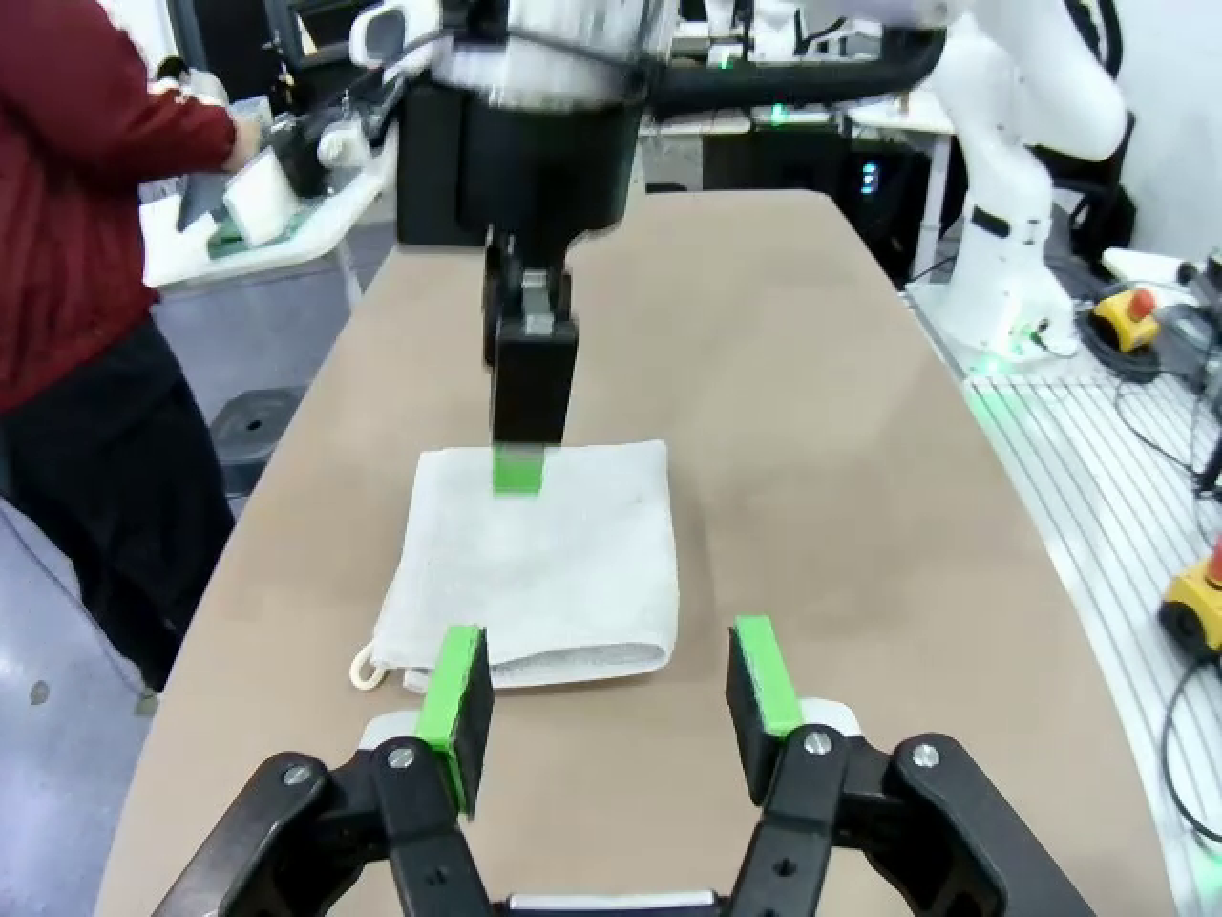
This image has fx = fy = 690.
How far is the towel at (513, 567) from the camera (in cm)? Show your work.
Actual size ≈ 18.3 cm
Edges: (396, 572), (674, 561)
Size in pixels = √((674 − 396)² + (572 − 561)²) = 278 px
Depth = focal length × actual size / size in pixels = 690 × 18.3 / 278 = 45.4 cm
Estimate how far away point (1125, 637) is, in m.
0.49
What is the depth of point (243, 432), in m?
1.38
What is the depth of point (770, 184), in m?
1.84
